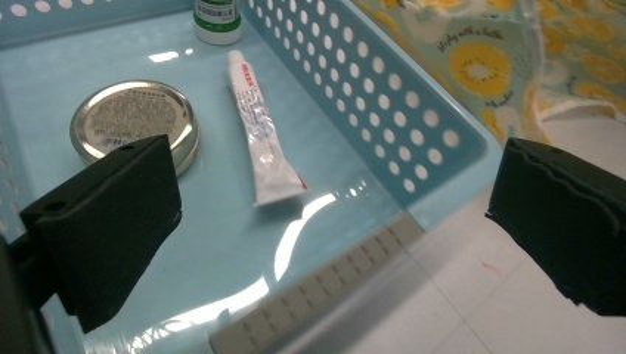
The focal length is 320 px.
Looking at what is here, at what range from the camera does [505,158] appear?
8.0 cm

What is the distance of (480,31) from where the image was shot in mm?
222

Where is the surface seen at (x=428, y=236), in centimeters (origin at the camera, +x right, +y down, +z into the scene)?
(7.7, 3.9, 21.2)

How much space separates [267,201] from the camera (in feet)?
0.618

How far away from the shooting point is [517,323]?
0.191 metres

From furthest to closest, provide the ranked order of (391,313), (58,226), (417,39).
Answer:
(417,39) → (391,313) → (58,226)

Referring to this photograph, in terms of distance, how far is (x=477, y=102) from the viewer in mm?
250

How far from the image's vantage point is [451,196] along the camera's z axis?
0.423 ft

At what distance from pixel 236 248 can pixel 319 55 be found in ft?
0.466

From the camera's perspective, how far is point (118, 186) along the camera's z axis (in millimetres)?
64

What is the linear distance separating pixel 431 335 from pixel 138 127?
208mm

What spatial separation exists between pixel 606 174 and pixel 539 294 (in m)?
0.177

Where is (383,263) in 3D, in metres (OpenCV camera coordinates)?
(0.024, 0.029, 0.109)

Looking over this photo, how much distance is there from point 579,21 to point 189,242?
19.60 inches

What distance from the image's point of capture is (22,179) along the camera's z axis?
185 millimetres

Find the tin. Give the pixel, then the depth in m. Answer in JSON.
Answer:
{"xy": [135, 123], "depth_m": 0.190}

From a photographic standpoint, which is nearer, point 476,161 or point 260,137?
point 476,161

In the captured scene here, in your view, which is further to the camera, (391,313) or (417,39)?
(417,39)
